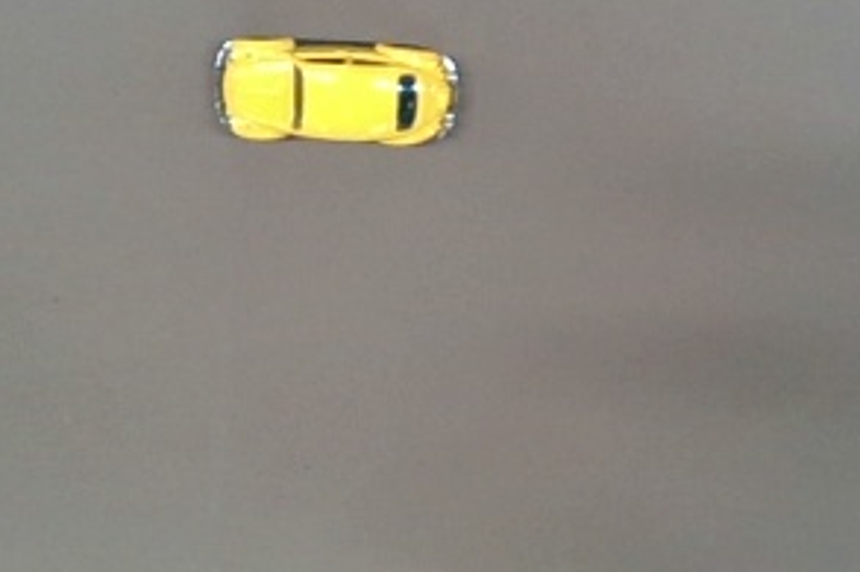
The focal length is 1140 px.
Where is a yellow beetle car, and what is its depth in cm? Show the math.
Location: (280, 86)
Edges: (214, 86), (454, 96)
Apparent size = sqrt((454 - 214)^2 + (96 - 86)^2) = 240 px
Actual size ≈ 11.1 cm
Depth = focal length * actual size / apparent size = 1140 * 11.1 / 240 = 52.7 cm
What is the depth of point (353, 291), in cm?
57.8
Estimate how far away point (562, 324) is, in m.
0.582
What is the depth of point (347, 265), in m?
0.574
